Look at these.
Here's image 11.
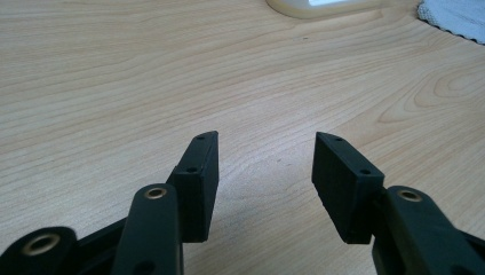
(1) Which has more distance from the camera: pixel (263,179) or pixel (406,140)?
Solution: Pixel (406,140)
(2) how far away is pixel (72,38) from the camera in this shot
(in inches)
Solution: Roughly 7.6 in
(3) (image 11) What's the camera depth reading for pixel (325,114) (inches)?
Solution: Roughly 7.2 in
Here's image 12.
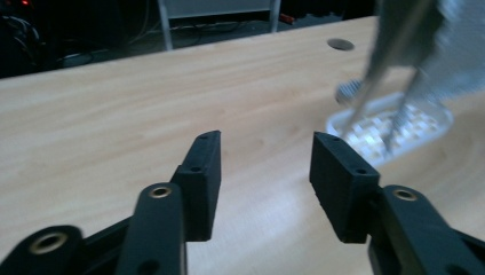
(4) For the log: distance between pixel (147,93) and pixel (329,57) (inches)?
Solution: Roughly 11.7 in
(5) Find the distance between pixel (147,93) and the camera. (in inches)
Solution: Roughly 12.9 in
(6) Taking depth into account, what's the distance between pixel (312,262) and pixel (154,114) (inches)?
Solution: Roughly 9.0 in
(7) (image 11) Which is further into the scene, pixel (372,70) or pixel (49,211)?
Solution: Pixel (372,70)
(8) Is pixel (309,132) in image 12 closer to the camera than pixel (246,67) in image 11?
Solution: No
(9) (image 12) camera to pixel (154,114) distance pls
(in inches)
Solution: Roughly 11.8 in
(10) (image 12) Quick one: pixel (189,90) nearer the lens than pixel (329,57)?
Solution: Yes
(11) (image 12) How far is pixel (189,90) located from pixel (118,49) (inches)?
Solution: Roughly 51.7 in
